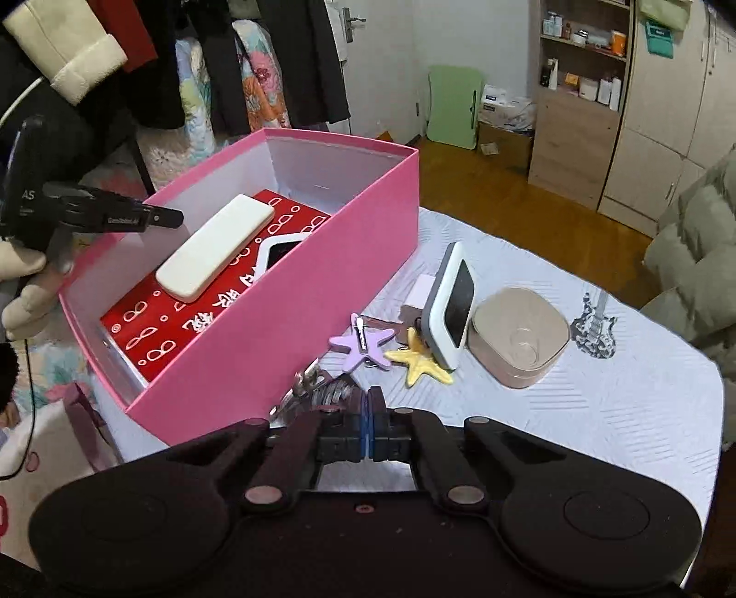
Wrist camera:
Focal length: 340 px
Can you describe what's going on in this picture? A gripper is over a table covered with a white cloth, where star-shaped clips, a white device and a beige container sit beside an open pink box with more items in it, in a room with hanging clothes and cabinets.
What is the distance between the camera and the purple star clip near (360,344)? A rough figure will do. The purple star clip near (360,344) is at a depth of 11 inches.
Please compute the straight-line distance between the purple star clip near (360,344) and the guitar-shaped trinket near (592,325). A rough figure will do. distance from the purple star clip near (360,344) to the guitar-shaped trinket near (592,325) is roughly 8 inches
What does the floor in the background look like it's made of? Wood
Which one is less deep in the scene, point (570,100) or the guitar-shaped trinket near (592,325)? Measured from the camera, the closer of point (570,100) and the guitar-shaped trinket near (592,325) is the guitar-shaped trinket near (592,325).
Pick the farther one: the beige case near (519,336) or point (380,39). Of the beige case near (519,336) and point (380,39), the more distant from the viewpoint is point (380,39).
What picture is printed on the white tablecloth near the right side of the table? A guitar
